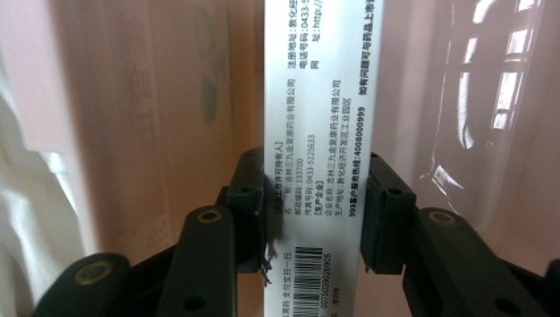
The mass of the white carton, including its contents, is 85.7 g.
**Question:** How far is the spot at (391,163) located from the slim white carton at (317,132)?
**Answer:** That's roughly 108 mm.

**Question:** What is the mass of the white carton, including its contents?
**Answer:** The white carton, including its contents, has a mass of 85.7 g.

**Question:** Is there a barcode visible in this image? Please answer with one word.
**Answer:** Yes

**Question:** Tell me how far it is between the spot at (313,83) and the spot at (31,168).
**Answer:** It's about 179 mm.

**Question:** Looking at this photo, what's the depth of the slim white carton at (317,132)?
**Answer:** 79 mm.

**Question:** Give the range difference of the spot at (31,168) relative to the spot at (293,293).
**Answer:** About 72 mm.

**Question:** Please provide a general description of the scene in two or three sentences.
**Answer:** A slim white carton printed with Chinese text and a barcode is positioned between the two black jaws of a gripper. Behind it are smooth, pinkish surfaces, with bright reflections on the right. A white, fabric-like material is visible along the left edge.

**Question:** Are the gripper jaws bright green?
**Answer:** No, they are black.

